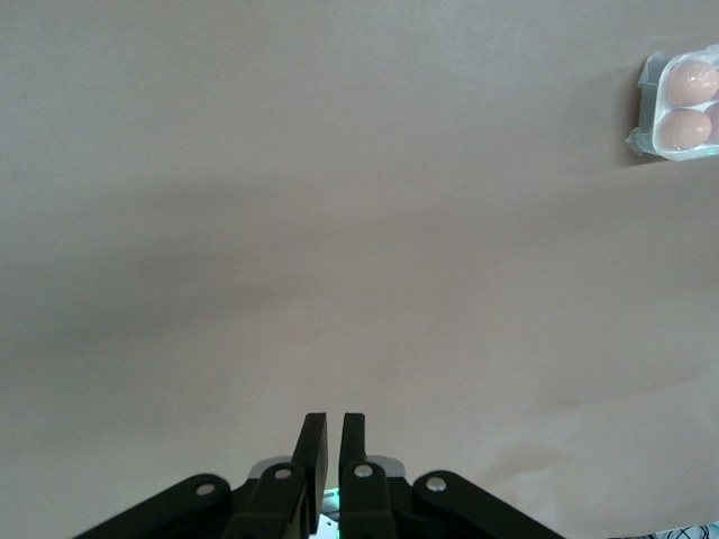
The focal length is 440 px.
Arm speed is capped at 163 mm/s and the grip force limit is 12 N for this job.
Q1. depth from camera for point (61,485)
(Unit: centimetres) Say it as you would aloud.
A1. fifty-six centimetres

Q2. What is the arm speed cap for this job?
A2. The arm speed is capped at 163 mm/s.

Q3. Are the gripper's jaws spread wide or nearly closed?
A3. The gripper's jaws are nearly closed, with only a narrow gap between them.

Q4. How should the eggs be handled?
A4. Gently, with a light grip.

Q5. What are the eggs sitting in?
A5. The eggs are sitting in a clear plastic carton.

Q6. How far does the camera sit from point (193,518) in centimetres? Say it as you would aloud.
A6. ten centimetres

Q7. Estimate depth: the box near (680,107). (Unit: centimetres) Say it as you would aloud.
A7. forty-three centimetres

